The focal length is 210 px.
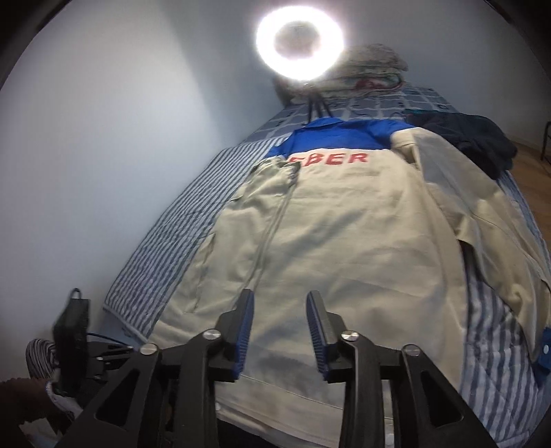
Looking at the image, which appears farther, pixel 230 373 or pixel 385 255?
pixel 385 255

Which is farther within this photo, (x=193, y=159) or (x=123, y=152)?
(x=193, y=159)

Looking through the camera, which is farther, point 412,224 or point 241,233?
point 241,233

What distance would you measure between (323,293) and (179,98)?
32.39 inches

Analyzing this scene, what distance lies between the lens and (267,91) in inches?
42.59

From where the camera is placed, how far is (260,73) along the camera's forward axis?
1.003 meters

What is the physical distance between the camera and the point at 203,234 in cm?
46.9

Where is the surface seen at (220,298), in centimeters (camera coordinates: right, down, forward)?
(-8.6, 9.6, 31.4)

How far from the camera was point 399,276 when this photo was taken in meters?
0.246

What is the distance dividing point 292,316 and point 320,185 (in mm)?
281

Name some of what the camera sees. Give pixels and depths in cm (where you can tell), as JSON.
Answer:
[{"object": "dark garment", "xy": [472, 137]}, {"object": "large beige jacket", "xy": [344, 234], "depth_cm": 32.3}, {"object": "white wall", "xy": [103, 137]}, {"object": "ring light", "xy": [298, 43]}, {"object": "striped bed", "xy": [179, 234], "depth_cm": 50.4}]

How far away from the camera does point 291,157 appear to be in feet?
1.807

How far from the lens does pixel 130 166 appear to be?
530 mm

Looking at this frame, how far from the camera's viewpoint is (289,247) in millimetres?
337

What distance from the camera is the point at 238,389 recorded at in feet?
0.705

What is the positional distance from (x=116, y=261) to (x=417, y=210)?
77.4 cm

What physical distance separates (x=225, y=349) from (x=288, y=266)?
244 mm

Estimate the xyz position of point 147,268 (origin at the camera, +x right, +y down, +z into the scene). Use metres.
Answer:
(-0.330, 0.082, 0.470)
